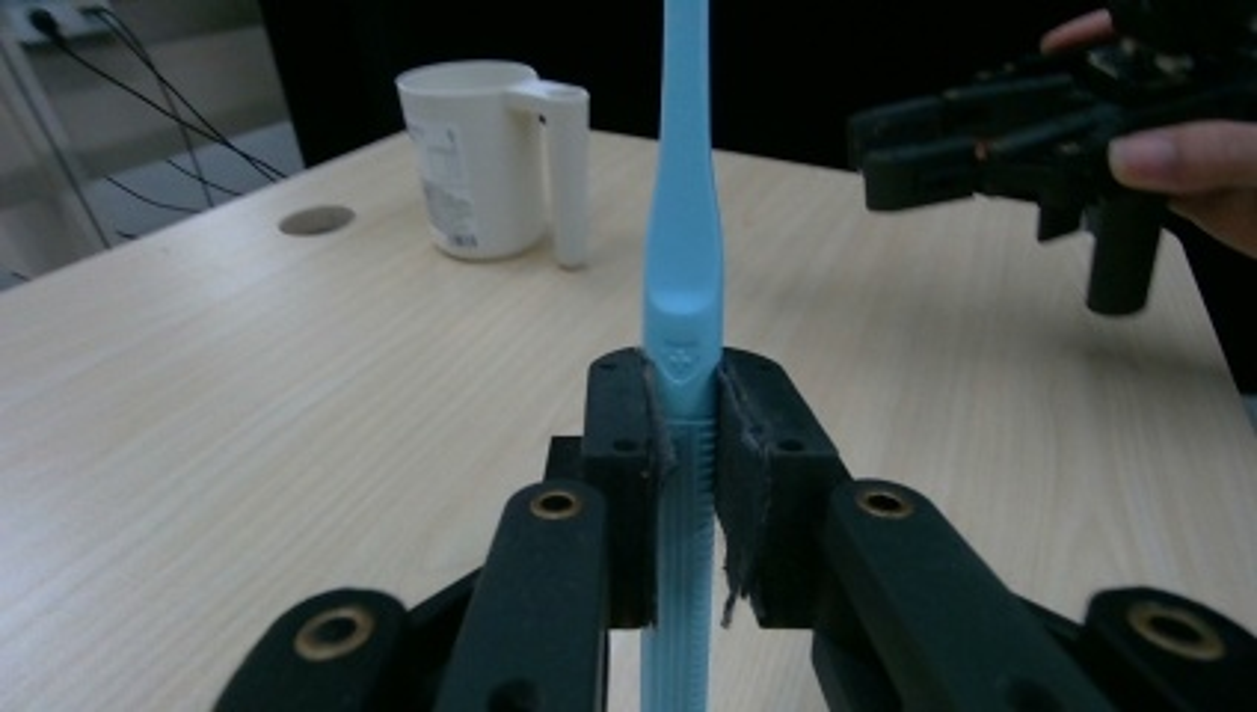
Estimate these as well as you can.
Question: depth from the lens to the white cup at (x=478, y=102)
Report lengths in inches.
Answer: 12.8in.

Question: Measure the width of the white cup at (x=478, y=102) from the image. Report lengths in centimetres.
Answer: 9.2cm wide.

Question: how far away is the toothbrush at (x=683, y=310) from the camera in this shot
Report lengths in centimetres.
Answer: About 8.6cm.

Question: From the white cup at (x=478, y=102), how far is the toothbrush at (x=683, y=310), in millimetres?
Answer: Looks like 282mm.

